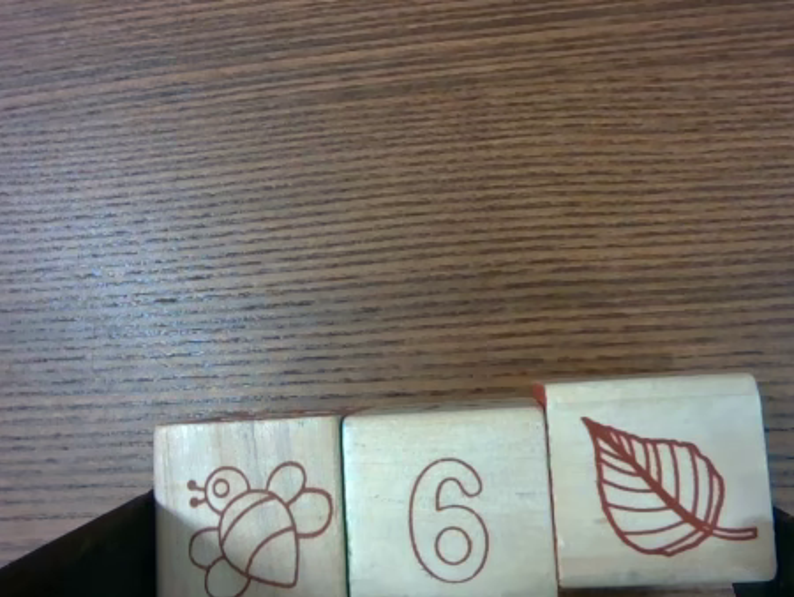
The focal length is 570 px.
move to the bee cube near column 244, row 474 in tool frame ... Left by 3.0 centimetres, up by 1.6 centimetres, back by 0.6 centimetres
